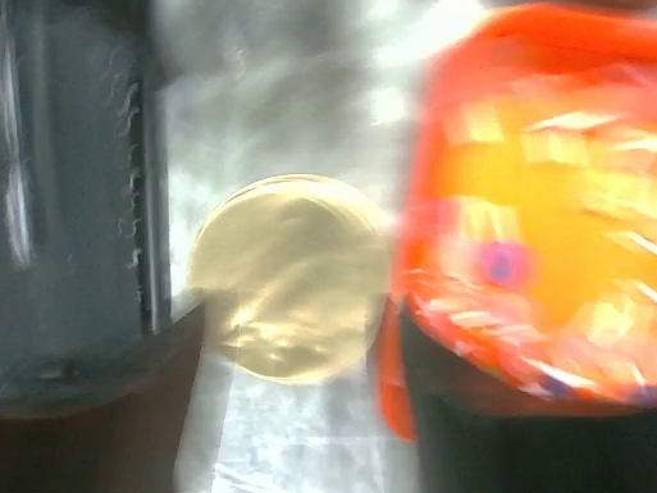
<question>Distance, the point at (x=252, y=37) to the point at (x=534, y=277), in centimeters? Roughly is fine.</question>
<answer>19 cm.</answer>
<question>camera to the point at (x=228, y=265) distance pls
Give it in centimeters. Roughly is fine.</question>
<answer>21 cm.</answer>
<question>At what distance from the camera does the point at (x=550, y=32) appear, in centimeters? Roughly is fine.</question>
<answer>23 cm.</answer>
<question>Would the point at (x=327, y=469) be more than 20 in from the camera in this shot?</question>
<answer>No.</answer>
